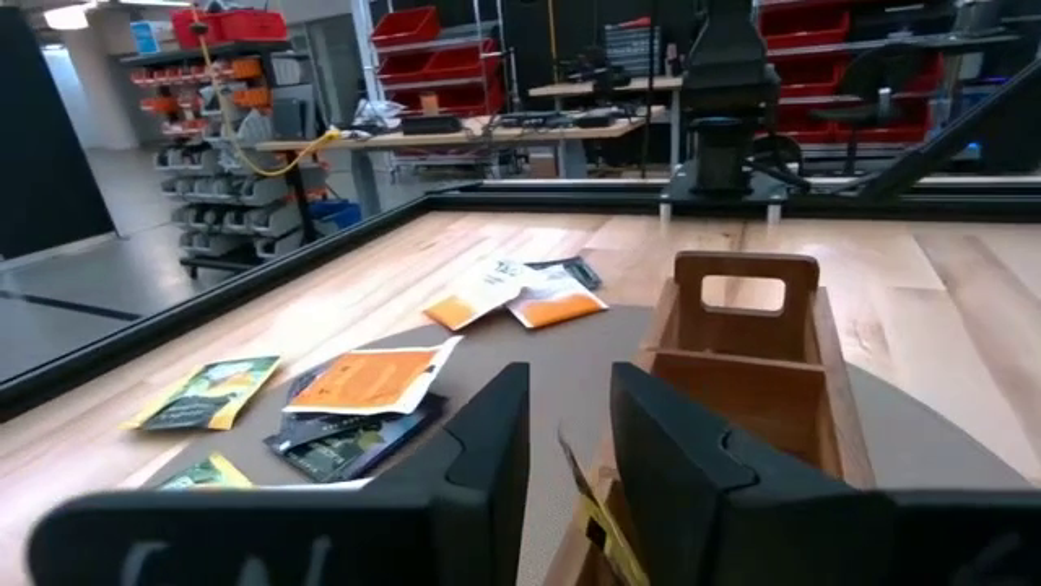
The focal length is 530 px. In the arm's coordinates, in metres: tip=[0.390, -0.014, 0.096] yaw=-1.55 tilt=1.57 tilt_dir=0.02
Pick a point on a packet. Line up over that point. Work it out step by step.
Packet: at (602, 521)
Spot straight below the gripper: (574, 576)
Error right in the image: about 0.009 m
Error up in the image: about 0.017 m
Image right, in the arm's axes = (cos(yaw), sin(yaw)) = (cos(-1.55), sin(-1.55)) = (0.021, -1.000)
Image up, in the arm's axes = (-sin(yaw), cos(yaw)) = (1.000, 0.021)
Move = error right * image right + error up * image up = 0.009 * (0.021, -1.000) + 0.017 * (1.000, 0.021) = (0.017, -0.009) m
New position = tip + move = (0.390, -0.014) + (0.017, -0.009) = (0.407, -0.023) m
Distance to move = sqrt(0.017^2 + (-0.009)^2) = 0.019 m
Lined up already (within 0.02 m)? 0.019 < 0.02, so yes
